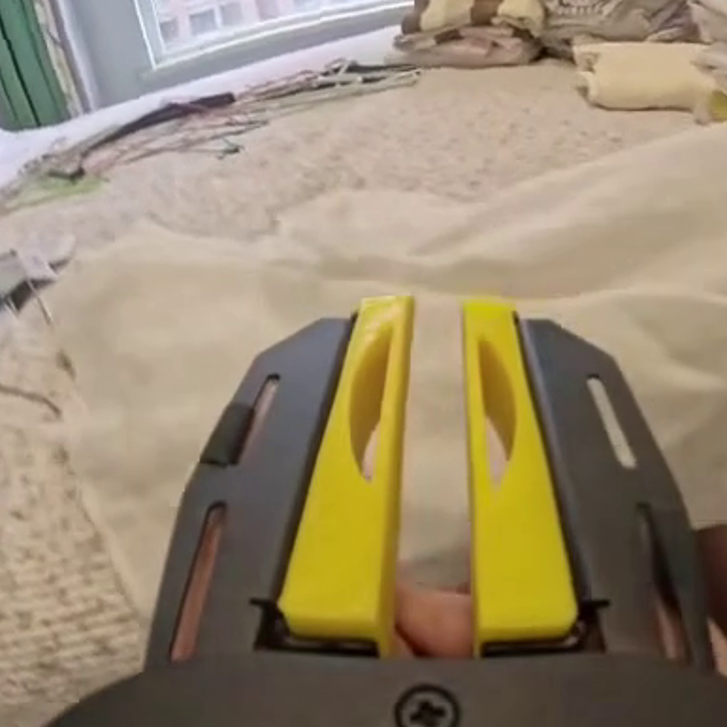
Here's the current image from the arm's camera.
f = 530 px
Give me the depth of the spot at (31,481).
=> That's 39.5 centimetres.
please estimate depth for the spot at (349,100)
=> The spot at (349,100) sits about 108.0 centimetres away.
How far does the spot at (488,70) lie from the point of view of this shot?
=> Looks like 107.7 centimetres.
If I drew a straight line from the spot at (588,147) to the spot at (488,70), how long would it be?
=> It's about 56.6 centimetres.
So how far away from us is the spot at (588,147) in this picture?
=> Estimated at 65.2 centimetres.
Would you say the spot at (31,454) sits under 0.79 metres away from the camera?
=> yes
